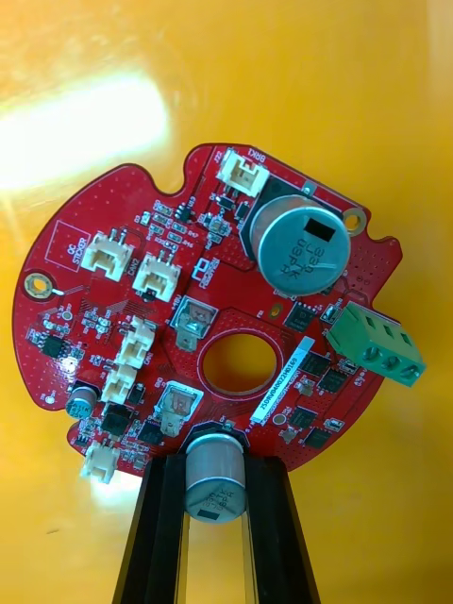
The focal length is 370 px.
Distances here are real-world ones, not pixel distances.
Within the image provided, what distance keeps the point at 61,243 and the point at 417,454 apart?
0.410 feet

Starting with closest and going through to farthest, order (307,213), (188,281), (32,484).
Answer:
(307,213) < (188,281) < (32,484)

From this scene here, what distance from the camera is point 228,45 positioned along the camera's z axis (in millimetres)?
90

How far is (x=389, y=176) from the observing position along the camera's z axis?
0.321ft

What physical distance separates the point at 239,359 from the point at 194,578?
0.310 feet

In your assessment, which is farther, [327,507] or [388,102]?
[327,507]

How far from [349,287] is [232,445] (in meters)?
0.05

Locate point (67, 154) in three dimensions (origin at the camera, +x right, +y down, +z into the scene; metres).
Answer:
(-0.040, -0.037, 0.097)

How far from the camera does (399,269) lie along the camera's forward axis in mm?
104

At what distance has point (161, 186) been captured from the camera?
0.10 m

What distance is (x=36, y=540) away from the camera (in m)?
0.13

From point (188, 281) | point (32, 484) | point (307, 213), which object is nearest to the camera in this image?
point (307, 213)

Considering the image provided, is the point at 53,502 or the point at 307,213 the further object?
the point at 53,502

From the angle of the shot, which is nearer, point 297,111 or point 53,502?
point 297,111

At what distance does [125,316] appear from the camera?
94 mm

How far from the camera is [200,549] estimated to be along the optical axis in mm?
131

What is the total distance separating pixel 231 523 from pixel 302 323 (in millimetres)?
81

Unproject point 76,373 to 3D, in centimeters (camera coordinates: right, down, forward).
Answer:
(-3.8, 2.2, 9.9)

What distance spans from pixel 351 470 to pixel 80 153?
127mm

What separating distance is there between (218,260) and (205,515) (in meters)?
0.06

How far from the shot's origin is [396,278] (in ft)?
0.34

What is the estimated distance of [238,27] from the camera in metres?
0.09

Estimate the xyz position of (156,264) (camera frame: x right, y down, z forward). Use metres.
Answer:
(-0.015, -0.007, 0.089)
